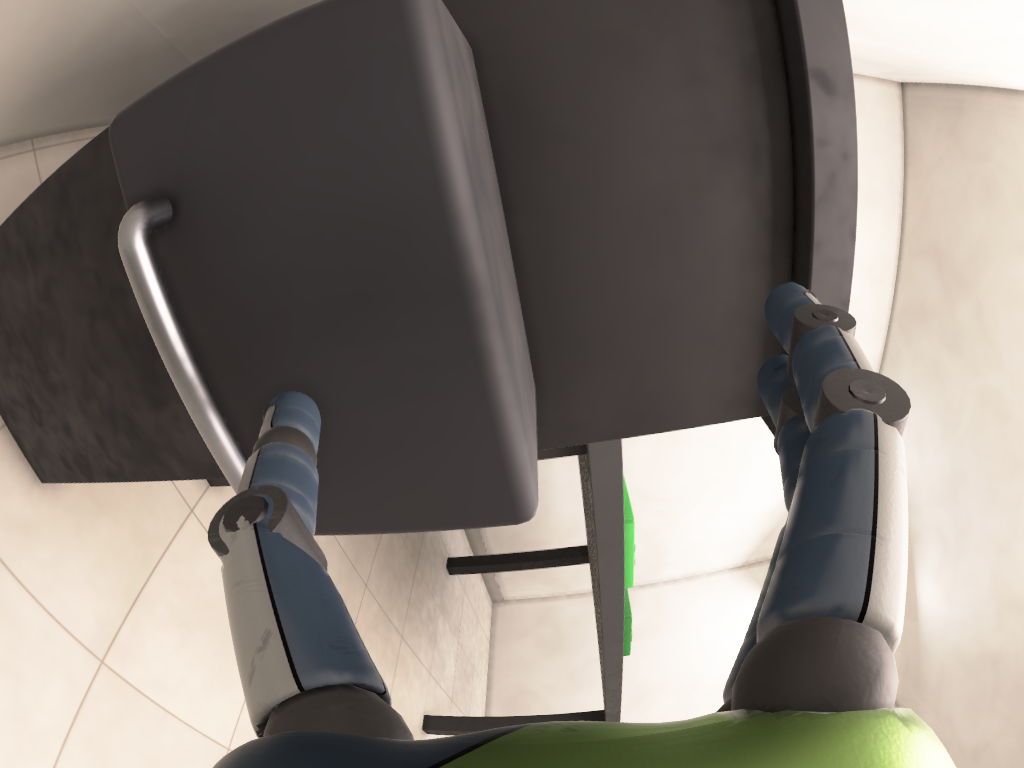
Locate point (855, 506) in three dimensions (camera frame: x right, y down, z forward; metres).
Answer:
(0.042, 0.015, 0.044)

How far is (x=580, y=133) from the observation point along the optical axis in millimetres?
208

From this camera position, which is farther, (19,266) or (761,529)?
(761,529)

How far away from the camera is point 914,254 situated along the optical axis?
160.3 cm

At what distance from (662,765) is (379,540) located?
165.9 cm

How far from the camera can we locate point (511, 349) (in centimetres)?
17.4

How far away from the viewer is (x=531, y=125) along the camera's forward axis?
0.207 meters

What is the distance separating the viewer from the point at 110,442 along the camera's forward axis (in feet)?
1.086

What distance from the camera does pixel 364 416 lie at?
168mm

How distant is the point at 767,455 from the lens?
2.390 m

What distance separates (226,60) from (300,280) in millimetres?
82

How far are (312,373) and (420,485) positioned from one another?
0.210 ft

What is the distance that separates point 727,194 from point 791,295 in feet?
0.491

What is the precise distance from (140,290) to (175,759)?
883 mm

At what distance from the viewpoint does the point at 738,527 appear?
2.706 m

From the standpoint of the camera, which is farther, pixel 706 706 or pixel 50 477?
pixel 706 706

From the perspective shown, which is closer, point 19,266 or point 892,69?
point 19,266

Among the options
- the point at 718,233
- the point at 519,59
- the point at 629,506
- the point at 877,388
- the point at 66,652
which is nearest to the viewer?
the point at 877,388

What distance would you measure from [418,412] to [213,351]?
0.288 feet

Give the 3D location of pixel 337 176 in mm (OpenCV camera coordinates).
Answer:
(-53, -63, 123)

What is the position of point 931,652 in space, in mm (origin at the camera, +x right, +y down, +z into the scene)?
(2284, 1462, 1429)

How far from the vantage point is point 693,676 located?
230.8 cm

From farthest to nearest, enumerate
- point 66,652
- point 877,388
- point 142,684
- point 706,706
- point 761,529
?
point 761,529 > point 706,706 > point 142,684 > point 66,652 > point 877,388
